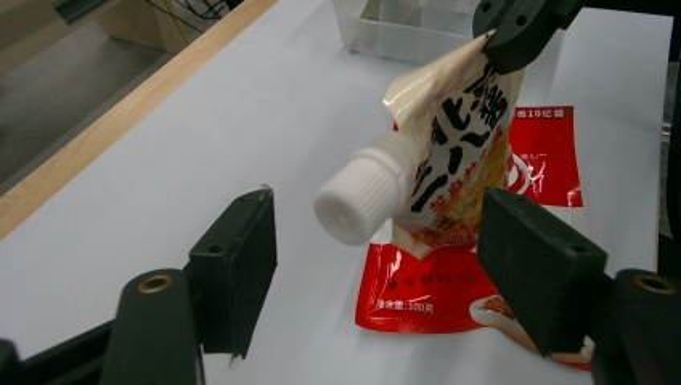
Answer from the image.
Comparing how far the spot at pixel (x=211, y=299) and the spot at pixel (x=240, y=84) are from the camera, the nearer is the spot at pixel (x=211, y=299).
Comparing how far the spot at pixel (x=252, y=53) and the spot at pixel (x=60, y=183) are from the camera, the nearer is the spot at pixel (x=60, y=183).
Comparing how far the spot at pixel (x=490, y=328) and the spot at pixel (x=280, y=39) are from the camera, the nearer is the spot at pixel (x=490, y=328).
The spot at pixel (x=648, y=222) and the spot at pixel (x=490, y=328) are 15 centimetres apart.
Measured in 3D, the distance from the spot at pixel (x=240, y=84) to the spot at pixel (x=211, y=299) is 39 centimetres.
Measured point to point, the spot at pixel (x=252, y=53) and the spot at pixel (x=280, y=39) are 4 centimetres apart.
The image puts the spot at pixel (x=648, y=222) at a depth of 26 centimetres.
